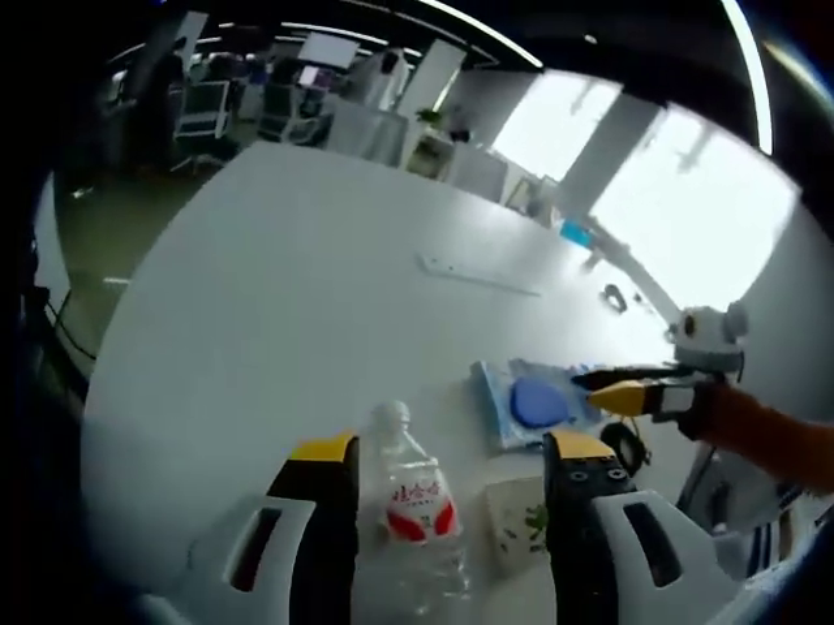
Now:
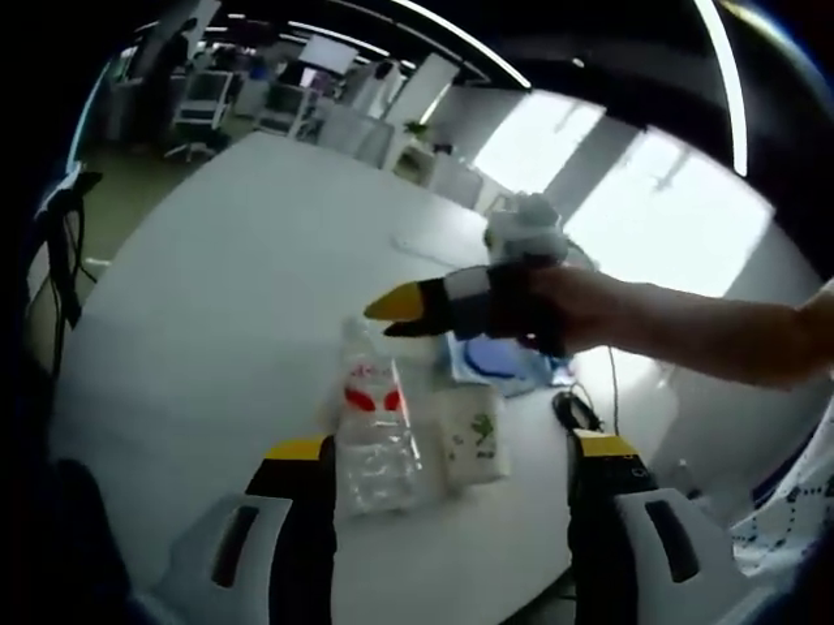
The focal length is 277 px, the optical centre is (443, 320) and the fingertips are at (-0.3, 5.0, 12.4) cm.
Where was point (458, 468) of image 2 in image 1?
[509, 558]
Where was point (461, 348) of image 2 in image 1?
[508, 401]
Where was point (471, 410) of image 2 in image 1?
[524, 504]
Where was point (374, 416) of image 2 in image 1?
[424, 544]
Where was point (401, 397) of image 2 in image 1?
[452, 508]
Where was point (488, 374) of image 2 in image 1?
[536, 427]
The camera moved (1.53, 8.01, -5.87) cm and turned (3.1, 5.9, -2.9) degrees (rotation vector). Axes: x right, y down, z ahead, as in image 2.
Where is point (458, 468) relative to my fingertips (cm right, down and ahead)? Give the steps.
Same point in image 1: (509, 558)
Lens distortion: too large to triangulate
Estimated depth ~ 21.2 cm
Right of the camera ~ 1.3 cm
Down from the camera ~ 12.6 cm
Offset = (right, down, depth) - fingertips = (1.3, 12.6, 21.2) - (-0.3, 5.0, 12.4) = (1.6, 7.6, 8.8) cm
Would closing now pinch that exact spot? no
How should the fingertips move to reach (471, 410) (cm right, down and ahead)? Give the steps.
Same point in image 1: (524, 504)
Lens distortion: too large to triangulate
Estimated depth ~ 23.5 cm
Right of the camera ~ 2.5 cm
Down from the camera ~ 8.0 cm
Offset = (right, down, depth) - fingertips = (2.5, 8.0, 23.5) - (-0.3, 5.0, 12.4) = (2.8, 3.0, 11.1) cm
Would closing now pinch that exact spot? no
